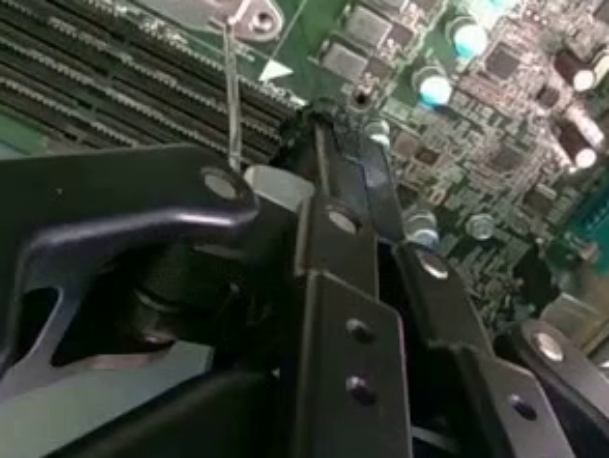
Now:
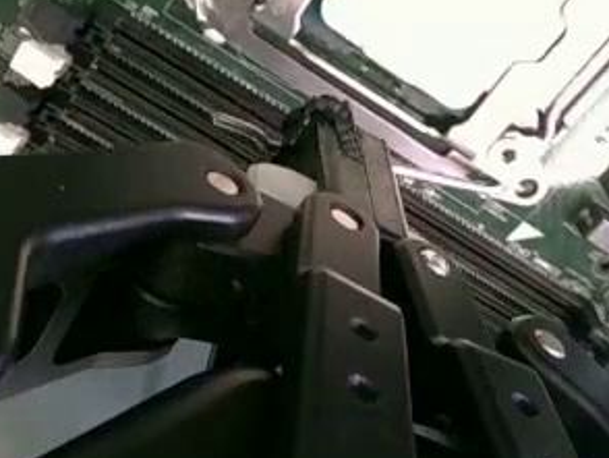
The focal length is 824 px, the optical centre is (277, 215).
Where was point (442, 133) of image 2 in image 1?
out of view
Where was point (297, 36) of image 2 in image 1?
out of view
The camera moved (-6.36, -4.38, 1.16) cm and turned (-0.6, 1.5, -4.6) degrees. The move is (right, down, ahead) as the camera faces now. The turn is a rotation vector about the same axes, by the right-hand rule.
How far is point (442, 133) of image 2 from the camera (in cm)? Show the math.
Match in image 1: out of view, so can't triangulate
Depth by eye ≈ 18.0 cm
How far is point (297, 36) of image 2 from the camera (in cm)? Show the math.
Match in image 1: out of view, so can't triangulate
Depth by eye ≈ 17.0 cm
